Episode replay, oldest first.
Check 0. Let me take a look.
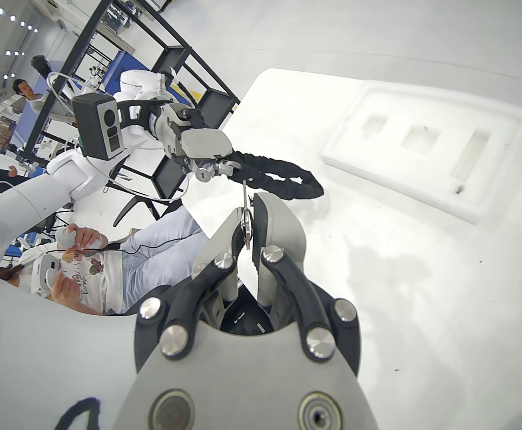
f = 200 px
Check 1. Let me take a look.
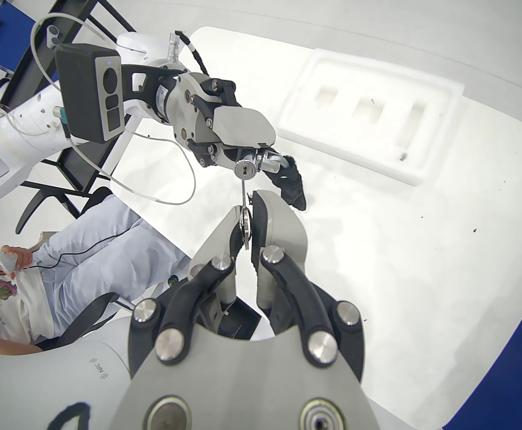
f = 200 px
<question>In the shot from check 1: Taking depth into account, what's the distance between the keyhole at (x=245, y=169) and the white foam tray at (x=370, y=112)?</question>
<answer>37.8 cm.</answer>
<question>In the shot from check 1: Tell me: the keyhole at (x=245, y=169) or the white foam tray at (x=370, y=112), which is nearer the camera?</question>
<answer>The keyhole.</answer>
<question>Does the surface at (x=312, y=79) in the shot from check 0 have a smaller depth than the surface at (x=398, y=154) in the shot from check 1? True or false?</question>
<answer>False.</answer>
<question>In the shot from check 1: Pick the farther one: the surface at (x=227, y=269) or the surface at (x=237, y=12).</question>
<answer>The surface at (x=237, y=12).</answer>
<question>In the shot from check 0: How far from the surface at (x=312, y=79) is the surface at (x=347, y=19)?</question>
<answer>124.9 cm.</answer>
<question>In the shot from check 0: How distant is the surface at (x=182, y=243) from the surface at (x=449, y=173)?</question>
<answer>82.9 cm.</answer>
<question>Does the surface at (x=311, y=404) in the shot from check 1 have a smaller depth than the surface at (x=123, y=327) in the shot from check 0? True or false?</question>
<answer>True.</answer>
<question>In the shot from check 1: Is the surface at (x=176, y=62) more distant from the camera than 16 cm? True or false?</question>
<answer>True.</answer>
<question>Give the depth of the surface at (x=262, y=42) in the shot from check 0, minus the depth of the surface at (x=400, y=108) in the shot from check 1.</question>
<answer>131.2 cm.</answer>
